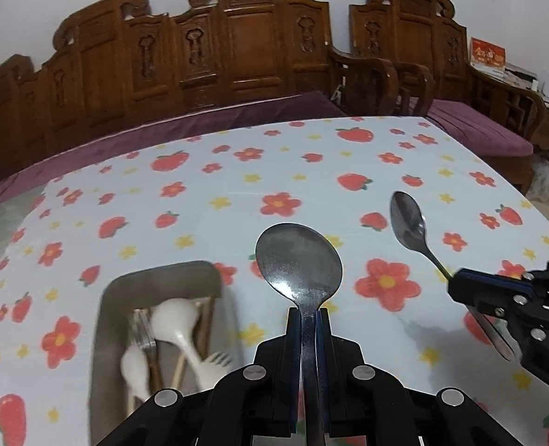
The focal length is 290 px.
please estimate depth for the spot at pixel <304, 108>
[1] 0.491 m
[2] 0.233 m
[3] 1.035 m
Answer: 3
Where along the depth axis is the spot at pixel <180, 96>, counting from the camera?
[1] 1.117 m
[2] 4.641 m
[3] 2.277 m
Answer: 1
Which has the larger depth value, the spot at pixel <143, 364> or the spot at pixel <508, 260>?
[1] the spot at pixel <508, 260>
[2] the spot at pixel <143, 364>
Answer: 1
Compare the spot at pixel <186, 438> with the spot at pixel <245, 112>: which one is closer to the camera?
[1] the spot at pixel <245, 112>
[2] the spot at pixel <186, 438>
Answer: 2
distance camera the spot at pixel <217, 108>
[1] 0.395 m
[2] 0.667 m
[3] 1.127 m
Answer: 3
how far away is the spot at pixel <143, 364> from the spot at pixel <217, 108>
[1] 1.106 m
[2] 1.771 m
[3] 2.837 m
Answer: 1
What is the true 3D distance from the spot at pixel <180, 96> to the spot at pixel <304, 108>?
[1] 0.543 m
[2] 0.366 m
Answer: 1
